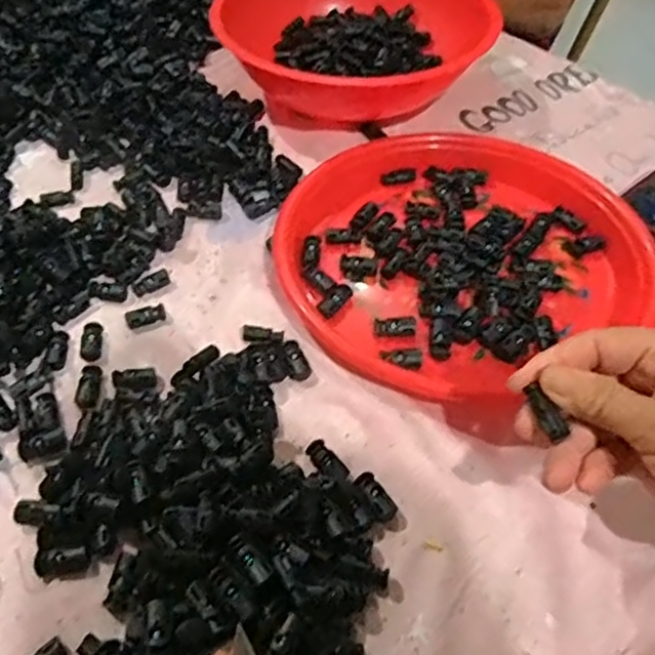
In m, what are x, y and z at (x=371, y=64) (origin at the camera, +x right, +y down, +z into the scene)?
(0.041, -0.248, 0.613)

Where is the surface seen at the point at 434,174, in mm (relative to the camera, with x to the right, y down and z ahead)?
(88, -127, 548)

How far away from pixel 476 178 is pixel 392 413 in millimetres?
237

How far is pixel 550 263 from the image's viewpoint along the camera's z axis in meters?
0.479

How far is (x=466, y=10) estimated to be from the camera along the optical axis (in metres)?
0.615

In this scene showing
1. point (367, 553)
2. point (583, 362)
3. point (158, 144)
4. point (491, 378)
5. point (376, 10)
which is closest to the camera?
point (583, 362)

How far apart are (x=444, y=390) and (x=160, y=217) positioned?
9.96 inches

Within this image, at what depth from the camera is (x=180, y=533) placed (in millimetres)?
333

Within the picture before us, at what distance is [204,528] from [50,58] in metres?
0.483

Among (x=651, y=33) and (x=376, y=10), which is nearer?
(x=376, y=10)

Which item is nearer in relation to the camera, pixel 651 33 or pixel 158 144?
pixel 158 144

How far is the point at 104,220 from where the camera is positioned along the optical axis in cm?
48.3

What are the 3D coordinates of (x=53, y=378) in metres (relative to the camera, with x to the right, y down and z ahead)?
(-0.176, 0.033, 0.409)

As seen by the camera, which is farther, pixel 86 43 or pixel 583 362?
pixel 86 43

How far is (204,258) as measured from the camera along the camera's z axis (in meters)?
0.481

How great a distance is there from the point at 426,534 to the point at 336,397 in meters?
0.095

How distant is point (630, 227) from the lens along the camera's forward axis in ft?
1.583

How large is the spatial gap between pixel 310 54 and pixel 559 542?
486 mm

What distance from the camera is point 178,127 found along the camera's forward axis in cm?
54.7

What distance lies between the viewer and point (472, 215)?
0.510 metres

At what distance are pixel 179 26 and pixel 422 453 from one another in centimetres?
51.2

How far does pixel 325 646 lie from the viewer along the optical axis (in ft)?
1.041

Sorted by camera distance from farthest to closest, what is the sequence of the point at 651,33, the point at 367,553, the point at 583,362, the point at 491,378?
the point at 651,33
the point at 491,378
the point at 367,553
the point at 583,362
